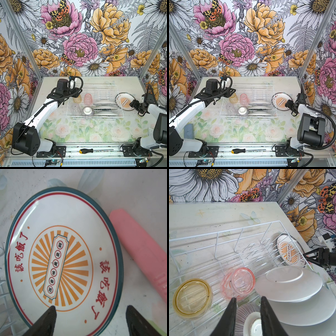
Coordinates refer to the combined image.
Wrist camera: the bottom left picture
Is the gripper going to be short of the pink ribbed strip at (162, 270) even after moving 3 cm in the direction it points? No
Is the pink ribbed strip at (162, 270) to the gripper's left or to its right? Right
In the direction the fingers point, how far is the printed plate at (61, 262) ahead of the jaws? Approx. 0.062 m
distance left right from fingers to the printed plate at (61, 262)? Left by 0.043 m
